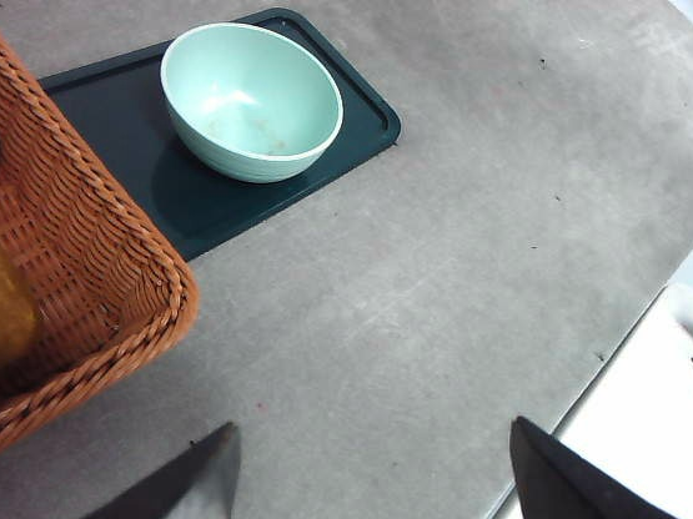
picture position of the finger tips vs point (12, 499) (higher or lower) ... higher
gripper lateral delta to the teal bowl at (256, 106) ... left by 96 millimetres
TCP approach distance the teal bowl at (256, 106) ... 365 millimetres
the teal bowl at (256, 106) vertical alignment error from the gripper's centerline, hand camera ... up by 57 millimetres
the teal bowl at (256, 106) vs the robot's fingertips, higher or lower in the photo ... higher
